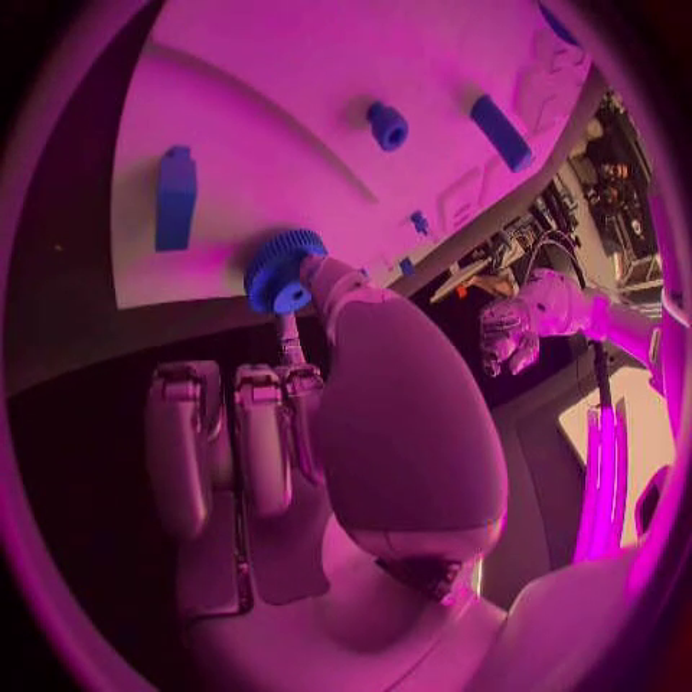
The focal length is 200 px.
Query: What is the depth value of point (x=242, y=277) (inches)? Format: JSON
Result: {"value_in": 4.9}
Query: So how far away from us is the blue knurled wheel located at (x=281, y=268) in this picture (inches)? Format: JSON
Result: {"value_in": 4.5}
Query: Could you estimate how far point (x=296, y=258) is from the camera (inches)? Format: JSON
Result: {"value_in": 4.5}
Query: Estimate depth: point (x=411, y=219). Use inches. Format: JSON
Result: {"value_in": 7.0}
Query: Which is farther from the spot the photo was taken from, point (x=312, y=199) or point (x=441, y=180)? Format: JSON
Result: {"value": "point (x=441, y=180)"}
